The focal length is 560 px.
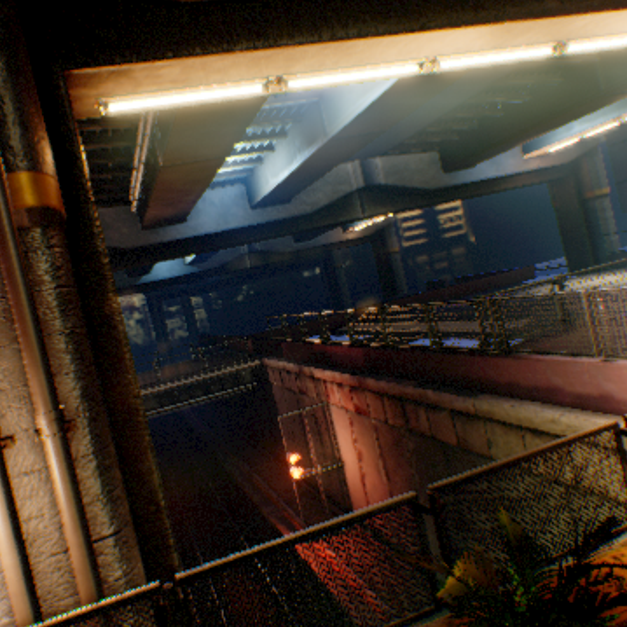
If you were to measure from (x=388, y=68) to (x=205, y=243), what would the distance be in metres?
21.0

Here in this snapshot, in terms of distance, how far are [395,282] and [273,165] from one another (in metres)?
38.9

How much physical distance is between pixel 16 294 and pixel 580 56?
2269cm

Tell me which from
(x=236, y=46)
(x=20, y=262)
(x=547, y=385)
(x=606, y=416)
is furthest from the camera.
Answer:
(x=547, y=385)

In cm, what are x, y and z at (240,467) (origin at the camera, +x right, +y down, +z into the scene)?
(-445, 898, 3268)

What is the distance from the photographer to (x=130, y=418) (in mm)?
5975

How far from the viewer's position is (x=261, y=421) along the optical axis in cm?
3431

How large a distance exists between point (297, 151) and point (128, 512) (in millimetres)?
16936

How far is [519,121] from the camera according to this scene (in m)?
25.6

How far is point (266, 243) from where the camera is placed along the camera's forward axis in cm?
5495

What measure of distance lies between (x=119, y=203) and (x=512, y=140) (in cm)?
1849

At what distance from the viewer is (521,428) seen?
463 inches

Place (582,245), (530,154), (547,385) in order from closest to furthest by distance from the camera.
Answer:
(547,385), (530,154), (582,245)

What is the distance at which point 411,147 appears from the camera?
3084 cm

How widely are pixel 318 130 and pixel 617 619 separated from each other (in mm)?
16062

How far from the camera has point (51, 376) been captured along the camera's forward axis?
470 cm

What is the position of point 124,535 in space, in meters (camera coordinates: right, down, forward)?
(-1.84, 2.13, 5.28)

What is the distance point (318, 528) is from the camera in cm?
518

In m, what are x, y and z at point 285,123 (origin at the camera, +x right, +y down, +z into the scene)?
(-1.04, -6.56, 19.07)

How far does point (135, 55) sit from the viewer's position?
20.0 feet

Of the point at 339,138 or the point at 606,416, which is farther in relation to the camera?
the point at 339,138

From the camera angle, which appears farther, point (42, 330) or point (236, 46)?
point (236, 46)

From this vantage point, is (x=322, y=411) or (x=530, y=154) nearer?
(x=322, y=411)
